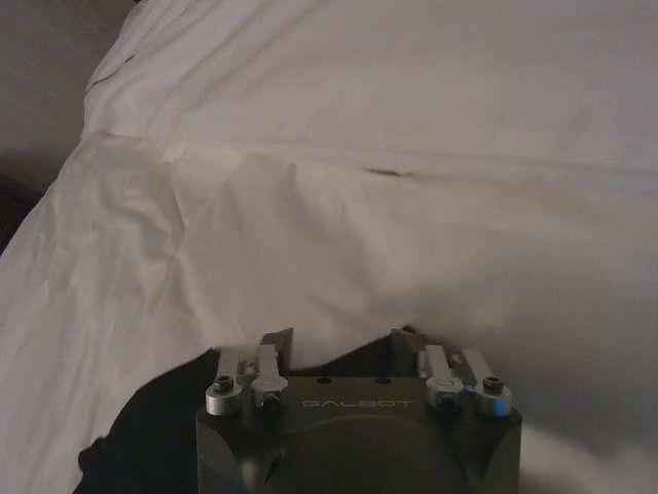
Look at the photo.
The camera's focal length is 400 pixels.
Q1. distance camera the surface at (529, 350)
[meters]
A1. It's 0.162 meters away.

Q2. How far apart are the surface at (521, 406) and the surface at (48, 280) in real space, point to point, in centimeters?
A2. About 75.6 centimeters apart.

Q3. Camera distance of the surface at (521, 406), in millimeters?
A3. Somewhere near 159 millimeters.

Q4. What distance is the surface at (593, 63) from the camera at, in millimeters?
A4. About 140 millimeters from the camera.

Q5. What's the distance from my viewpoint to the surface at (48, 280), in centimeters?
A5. Its depth is about 68.1 centimeters.

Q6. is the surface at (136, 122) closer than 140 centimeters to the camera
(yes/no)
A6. yes

